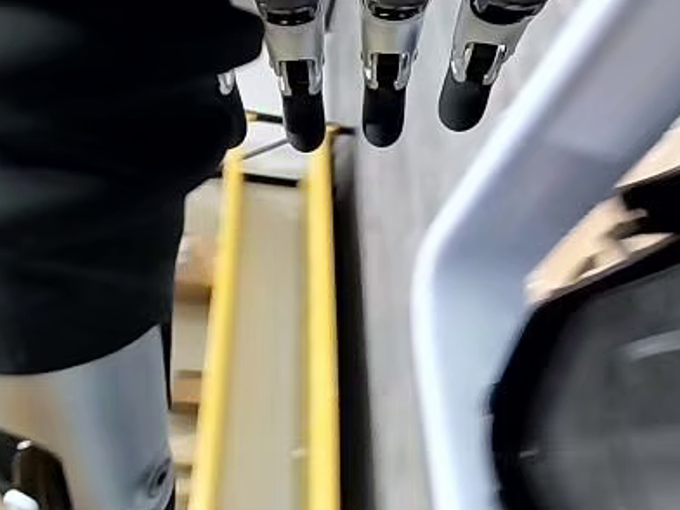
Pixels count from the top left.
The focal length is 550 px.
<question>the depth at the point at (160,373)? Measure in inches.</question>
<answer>3.3 inches from the camera.</answer>
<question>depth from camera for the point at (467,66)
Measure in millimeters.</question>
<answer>Depth: 143 millimeters.</answer>
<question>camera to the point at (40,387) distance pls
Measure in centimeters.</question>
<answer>About 7.0 centimeters.</answer>
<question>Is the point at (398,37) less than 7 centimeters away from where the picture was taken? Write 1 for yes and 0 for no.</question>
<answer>0</answer>
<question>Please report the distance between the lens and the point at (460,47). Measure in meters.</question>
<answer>That's 0.140 meters.</answer>
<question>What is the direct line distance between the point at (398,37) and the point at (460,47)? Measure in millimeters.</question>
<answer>Looks like 17 millimeters.</answer>
